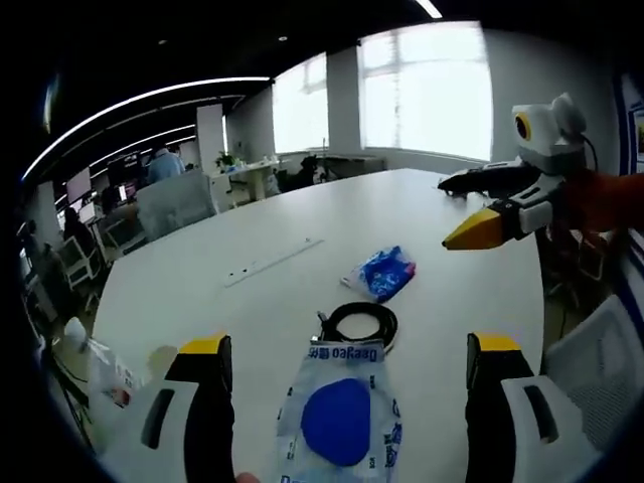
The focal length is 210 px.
[request] If the recessed socket strip is towed to the right on screen, is it being pulled toward the blue snack packet at 385,273?
[reply] yes
[request] Copying the photo's arrangement of the recessed socket strip and the blue snack packet at 385,273 onto a shelf, which side would the blue snack packet at 385,273 occupy, right or left?
[reply] right
[request] With one ping from a sonar on the camera, would it pick up the echo off the blue disc before the one off the recessed socket strip?
[reply] yes
